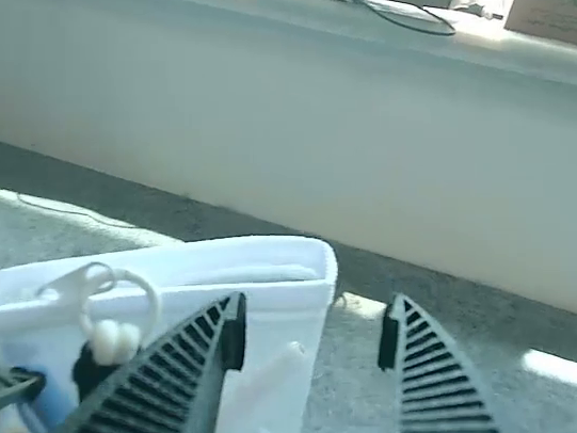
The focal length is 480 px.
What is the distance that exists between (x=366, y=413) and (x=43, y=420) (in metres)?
0.254

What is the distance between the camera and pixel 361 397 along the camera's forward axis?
377mm

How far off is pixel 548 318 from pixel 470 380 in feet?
1.584

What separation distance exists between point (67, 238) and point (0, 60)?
0.871ft

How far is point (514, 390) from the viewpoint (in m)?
0.411

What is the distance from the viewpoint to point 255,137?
0.539 m

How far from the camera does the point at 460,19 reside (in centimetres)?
43.1

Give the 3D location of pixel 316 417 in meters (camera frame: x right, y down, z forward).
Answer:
(0.020, 0.147, 0.354)

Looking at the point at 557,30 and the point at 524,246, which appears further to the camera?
the point at 524,246

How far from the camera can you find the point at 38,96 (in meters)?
0.597

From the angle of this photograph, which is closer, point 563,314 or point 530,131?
point 530,131

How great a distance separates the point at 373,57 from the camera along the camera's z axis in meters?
0.458

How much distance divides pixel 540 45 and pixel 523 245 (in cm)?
20.5

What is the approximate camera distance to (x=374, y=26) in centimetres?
42.3

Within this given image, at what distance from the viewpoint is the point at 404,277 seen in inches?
20.81

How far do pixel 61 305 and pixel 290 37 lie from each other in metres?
0.390

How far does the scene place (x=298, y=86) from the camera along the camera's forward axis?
1.626 ft

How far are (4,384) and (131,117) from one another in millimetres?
461

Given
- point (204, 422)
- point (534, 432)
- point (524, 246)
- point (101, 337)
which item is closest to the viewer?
point (204, 422)

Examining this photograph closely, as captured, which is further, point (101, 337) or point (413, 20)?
point (413, 20)

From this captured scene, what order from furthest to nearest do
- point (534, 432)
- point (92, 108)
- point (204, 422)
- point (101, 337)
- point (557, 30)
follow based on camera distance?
point (92, 108), point (557, 30), point (534, 432), point (101, 337), point (204, 422)

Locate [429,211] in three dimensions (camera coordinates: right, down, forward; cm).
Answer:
(15.2, -0.5, 52.0)

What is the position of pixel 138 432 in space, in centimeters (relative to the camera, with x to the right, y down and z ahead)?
(-2.6, 3.7, 8.3)
